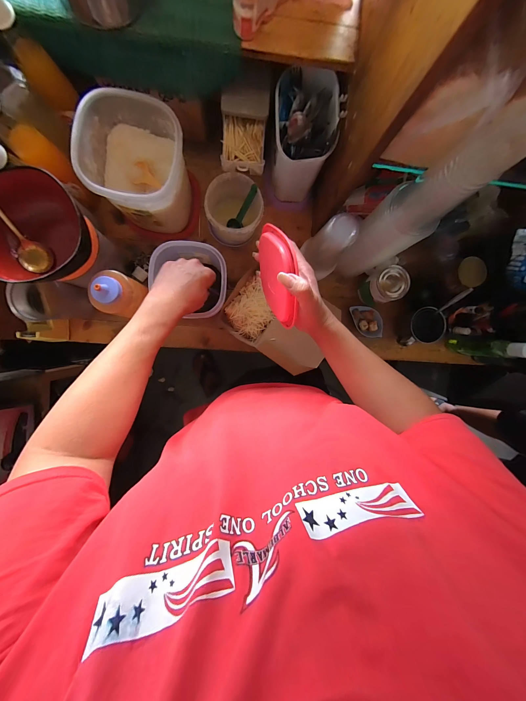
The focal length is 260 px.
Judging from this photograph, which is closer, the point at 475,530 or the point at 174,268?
the point at 475,530

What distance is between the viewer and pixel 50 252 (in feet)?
1.374

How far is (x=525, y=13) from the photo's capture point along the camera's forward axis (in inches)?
9.09

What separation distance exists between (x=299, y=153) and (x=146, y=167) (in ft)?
0.950

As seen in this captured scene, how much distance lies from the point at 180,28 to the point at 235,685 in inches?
28.06

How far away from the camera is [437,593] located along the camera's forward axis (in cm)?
15.7

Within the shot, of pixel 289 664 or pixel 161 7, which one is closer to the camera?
pixel 289 664

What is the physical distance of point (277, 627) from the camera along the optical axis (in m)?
0.146

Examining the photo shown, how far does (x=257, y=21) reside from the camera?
382 millimetres

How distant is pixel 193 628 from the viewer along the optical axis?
14.5 centimetres

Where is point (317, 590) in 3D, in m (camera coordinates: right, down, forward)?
(0.034, 0.149, 0.159)

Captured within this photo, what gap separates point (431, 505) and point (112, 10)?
74.6 centimetres

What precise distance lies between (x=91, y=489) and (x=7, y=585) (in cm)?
9.0

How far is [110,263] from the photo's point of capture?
53.4 cm

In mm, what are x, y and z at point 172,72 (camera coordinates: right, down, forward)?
(-155, -477, 440)

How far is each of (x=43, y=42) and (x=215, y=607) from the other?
76.5 centimetres

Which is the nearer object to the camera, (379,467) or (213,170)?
(379,467)

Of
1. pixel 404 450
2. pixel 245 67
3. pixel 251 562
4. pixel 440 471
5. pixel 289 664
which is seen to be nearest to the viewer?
pixel 289 664

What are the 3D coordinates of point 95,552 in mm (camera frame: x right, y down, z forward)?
(-134, 161, 205)

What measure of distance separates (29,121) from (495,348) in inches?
39.00

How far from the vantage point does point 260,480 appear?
0.252 metres

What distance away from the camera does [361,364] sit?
1.252 feet

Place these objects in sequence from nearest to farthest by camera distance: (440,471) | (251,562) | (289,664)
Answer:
(289,664)
(251,562)
(440,471)
